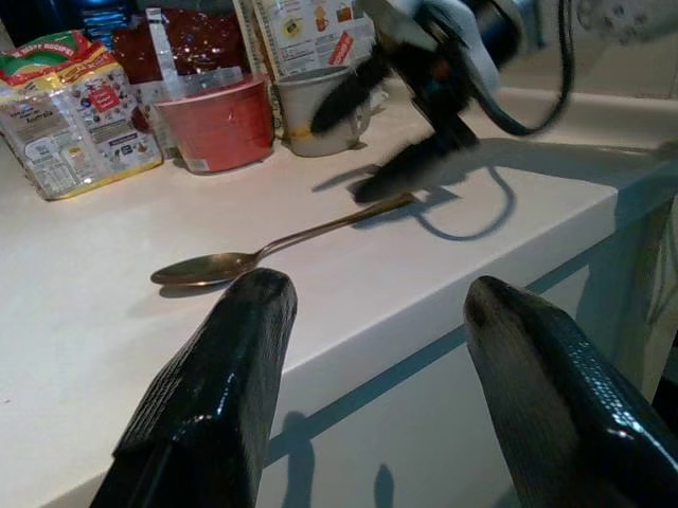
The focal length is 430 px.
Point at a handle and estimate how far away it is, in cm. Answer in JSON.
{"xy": [404, 200], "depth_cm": 32.8}
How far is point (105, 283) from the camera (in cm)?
30.2
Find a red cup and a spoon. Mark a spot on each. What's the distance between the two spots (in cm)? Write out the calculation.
Red cup: at (222, 129), depth: about 44.9 cm
Spoon: at (215, 269), depth: about 27.8 cm
Offset in the image plane: about 14.5 cm
Depth offset = 44.9 - 27.8 = 17.1 cm
Straight-line distance = sqrt(offset in the image plane^2 + depth offset^2) = sqrt(14.5^2 + 17.1^2) = 22.4 cm
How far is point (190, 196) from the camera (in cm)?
43.1
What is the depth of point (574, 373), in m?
0.06
